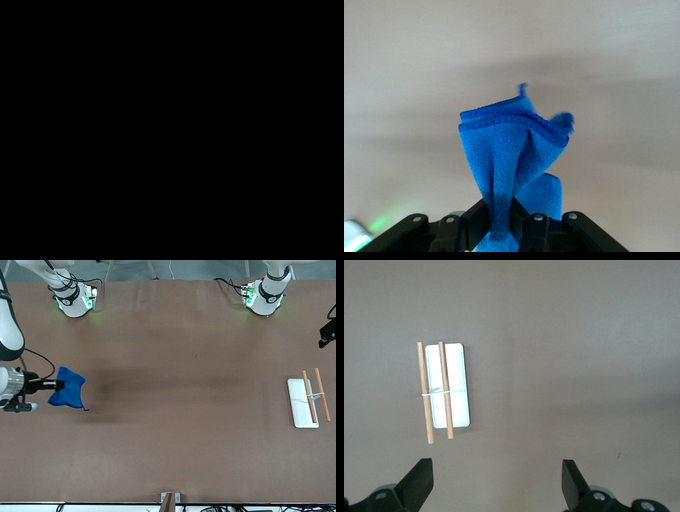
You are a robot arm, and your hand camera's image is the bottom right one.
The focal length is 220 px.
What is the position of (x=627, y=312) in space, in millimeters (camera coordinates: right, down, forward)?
(327, -208, 625)

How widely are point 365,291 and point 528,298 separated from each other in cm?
45.3

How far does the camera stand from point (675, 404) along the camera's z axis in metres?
0.65

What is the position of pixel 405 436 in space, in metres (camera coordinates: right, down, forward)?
(-0.319, 0.154, 0.653)

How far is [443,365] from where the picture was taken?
527mm

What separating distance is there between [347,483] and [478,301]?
0.68 m

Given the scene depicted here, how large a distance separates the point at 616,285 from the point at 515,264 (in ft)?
0.95

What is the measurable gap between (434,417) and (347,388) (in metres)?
0.27

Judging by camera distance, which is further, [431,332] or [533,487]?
[533,487]

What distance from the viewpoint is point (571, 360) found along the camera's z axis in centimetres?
63.7

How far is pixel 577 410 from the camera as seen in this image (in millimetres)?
652

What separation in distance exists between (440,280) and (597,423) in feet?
2.01

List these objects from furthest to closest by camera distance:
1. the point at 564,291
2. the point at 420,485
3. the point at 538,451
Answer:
the point at 538,451
the point at 564,291
the point at 420,485

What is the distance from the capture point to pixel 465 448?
2.165ft

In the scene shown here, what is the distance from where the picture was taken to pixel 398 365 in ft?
2.07

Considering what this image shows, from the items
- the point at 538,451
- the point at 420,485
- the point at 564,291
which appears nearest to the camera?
the point at 420,485

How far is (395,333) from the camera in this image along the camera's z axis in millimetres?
622

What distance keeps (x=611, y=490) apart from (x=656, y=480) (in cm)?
14.3

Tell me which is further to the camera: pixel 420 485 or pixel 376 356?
pixel 376 356

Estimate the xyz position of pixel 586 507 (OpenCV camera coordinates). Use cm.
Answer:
(3.3, 5.4, 9.6)

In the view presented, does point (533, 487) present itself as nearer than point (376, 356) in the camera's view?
No

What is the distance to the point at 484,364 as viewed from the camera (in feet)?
2.08

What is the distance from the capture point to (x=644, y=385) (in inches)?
25.48
